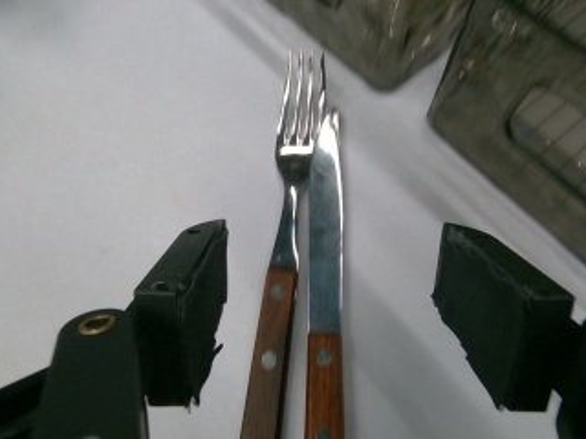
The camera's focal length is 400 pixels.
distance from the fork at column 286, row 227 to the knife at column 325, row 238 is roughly 18 mm
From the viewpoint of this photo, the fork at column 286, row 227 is 177 mm away.
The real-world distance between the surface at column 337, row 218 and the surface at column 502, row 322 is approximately 106 mm.
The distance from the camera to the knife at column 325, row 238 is 173 mm.
